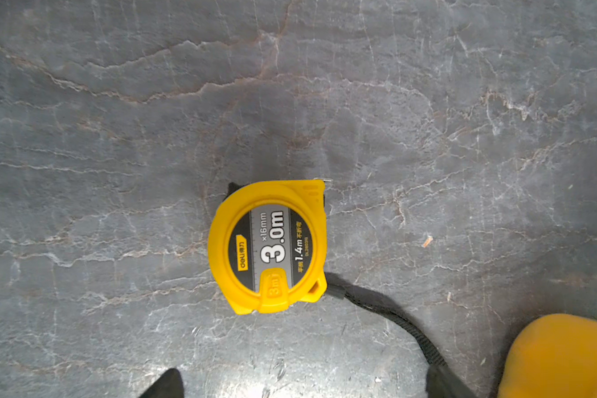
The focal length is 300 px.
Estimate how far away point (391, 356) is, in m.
0.19
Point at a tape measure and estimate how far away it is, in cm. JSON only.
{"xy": [269, 229], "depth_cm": 14.0}
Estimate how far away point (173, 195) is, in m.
0.16
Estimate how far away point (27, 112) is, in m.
0.14
